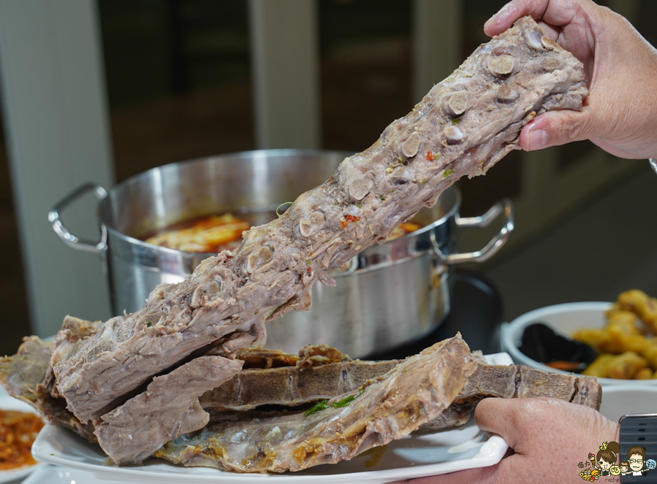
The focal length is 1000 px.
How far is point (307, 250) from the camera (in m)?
0.626
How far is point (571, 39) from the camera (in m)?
0.700
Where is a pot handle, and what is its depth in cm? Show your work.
Position in the image: (482, 223)
Edge pixels: (447, 263), (513, 209)
Apparent span = sqrt((513 - 447)^2 + (263 - 209)^2) = 85 px
Actual span ≈ 7.2 cm
Distance from the camera = focal length * actual span / apparent span = 1000 * 7.2 / 85 = 84.7 cm
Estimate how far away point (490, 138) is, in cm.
63.3
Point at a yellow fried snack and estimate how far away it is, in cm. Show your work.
Position in the image: (623, 342)
Edge pixels: (604, 339), (650, 345)
Apparent span = sqrt((650 - 604)^2 + (345 - 339)^2) = 46 px
Actual span ≈ 4.0 cm
Distance from the camera = focal length * actual span / apparent span = 1000 * 4.0 / 46 = 87.0 cm
